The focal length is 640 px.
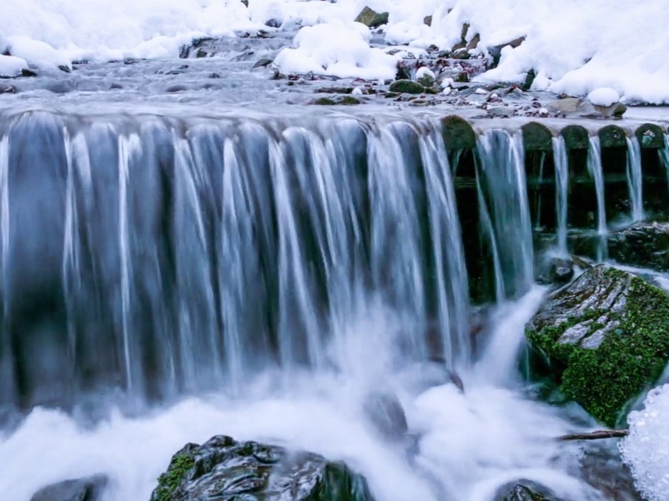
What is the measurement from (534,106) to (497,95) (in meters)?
1.21

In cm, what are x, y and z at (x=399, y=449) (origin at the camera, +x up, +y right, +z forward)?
(-107, 35, 346)

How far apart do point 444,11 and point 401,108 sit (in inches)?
416

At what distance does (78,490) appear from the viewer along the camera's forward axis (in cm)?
312

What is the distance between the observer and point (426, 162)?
4.56 metres

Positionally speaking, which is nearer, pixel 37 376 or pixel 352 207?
pixel 37 376

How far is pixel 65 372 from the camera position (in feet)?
12.1

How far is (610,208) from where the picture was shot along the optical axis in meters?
4.96

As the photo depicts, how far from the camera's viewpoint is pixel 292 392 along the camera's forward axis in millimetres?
3915

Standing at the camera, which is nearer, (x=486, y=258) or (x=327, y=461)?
(x=327, y=461)

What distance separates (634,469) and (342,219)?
91.1 inches

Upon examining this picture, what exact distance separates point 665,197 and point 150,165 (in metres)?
3.86

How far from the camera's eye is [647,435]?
290cm

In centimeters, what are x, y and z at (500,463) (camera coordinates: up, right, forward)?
(-111, 86, 336)

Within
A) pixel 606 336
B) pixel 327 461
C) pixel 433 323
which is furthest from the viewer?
pixel 433 323

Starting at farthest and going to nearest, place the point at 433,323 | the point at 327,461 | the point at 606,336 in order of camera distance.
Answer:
the point at 433,323, the point at 606,336, the point at 327,461

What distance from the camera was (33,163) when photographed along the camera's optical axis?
382 cm

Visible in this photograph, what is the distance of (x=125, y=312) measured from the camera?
385 centimetres

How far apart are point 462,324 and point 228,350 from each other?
1589mm

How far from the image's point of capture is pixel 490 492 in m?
3.14

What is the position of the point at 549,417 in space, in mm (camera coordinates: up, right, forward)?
(-940, 1211, 3642)

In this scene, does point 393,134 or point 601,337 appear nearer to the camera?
point 601,337

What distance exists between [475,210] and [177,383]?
2.41 meters
